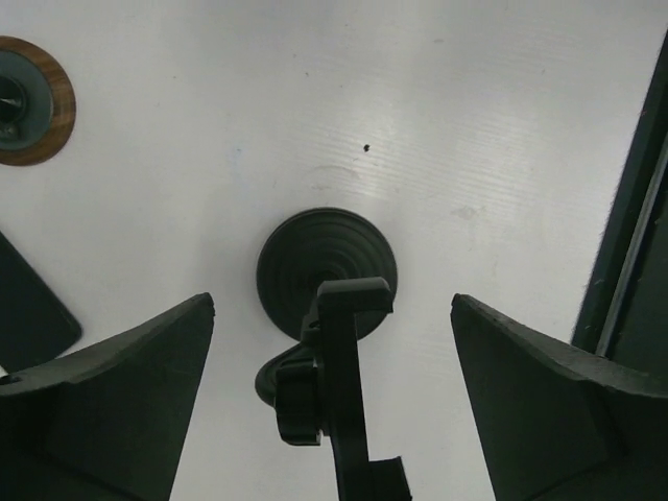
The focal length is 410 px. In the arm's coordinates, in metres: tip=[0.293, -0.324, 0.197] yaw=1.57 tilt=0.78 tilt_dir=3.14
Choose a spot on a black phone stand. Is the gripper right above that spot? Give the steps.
Black phone stand: at (328, 270)
Where the gripper would land: (331, 304)
Offset right in the picture: about -0.004 m
Offset up in the picture: about -0.012 m (as if seen from straight overhead; perspective puts the point's pixel above the landing spot)
Picture right, in the arm's axes = (cos(yaw), sin(yaw)) = (cos(1.57), sin(1.57)) = (0.001, 1.000)
Picture up, in the arm's axes = (-sin(yaw), cos(yaw)) = (-1.000, 0.001)
Move = offset right * picture right + offset up * picture up = -0.004 * (0.001, 1.000) + (-0.012) * (-1.000, 0.001) = (0.012, -0.004) m
Goal = tip + move = (0.293, -0.324) + (0.012, -0.004) = (0.305, -0.328) m
Length of the move = sqrt(0.012^2 + (-0.004)^2) = 0.013 m
Lined up (within 0.02 m)? 0.013 < 0.02, so yes
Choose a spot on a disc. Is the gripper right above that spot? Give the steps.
Disc: at (25, 99)
Where the gripper would land: (331, 304)
Offset right in the picture: about -0.228 m
Offset up in the picture: about 0.117 m
Picture right, in the arm's axes = (cos(yaw), sin(yaw)) = (cos(1.57), sin(1.57)) = (0.001, 1.000)
Picture up, in the arm's axes = (-sin(yaw), cos(yaw)) = (-1.000, 0.001)
Move = offset right * picture right + offset up * picture up = -0.228 * (0.001, 1.000) + 0.117 * (-1.000, 0.001) = (-0.117, -0.228) m
Goal = tip + move = (0.293, -0.324) + (-0.117, -0.228) = (0.176, -0.552) m
Length of the move = sqrt((-0.117)^2 + (-0.228)^2) = 0.256 m
Lined up (within 0.02 m)? 0.256 >= 0.02, so no
